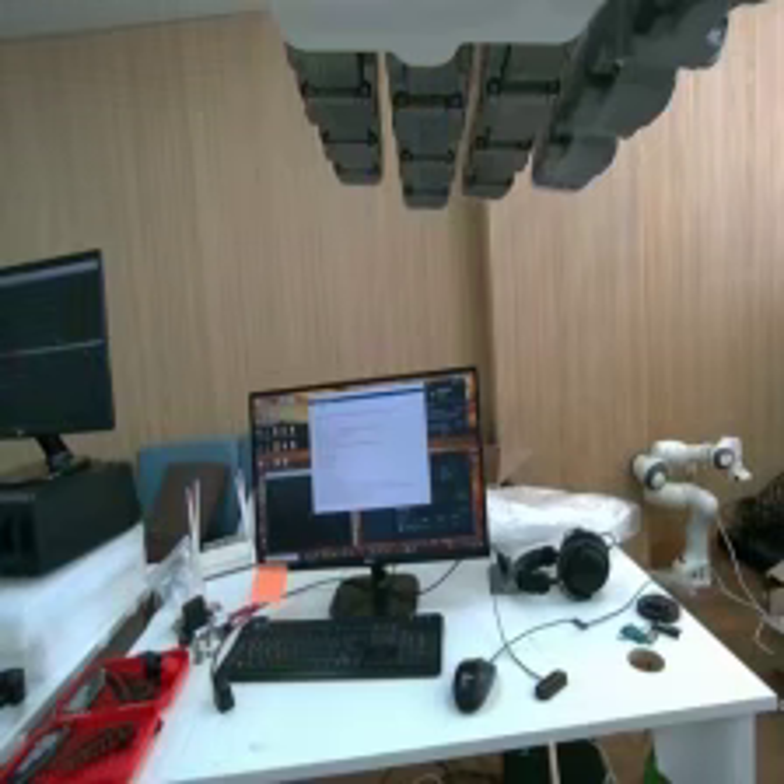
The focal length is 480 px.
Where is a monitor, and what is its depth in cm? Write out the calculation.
Position in the image: (376, 474)
Opposite edges: (258, 502), (484, 486)
Span in the image = sqrt((484 - 258)^2 + (502 - 486)^2) = 227 px
Real span: about 52.8 cm
Distance = focal length * real span / span in the image = 480 * 52.8 / 227 = 111.6 cm
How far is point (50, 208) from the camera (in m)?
2.785
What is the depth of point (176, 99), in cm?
276.7
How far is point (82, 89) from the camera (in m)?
2.759
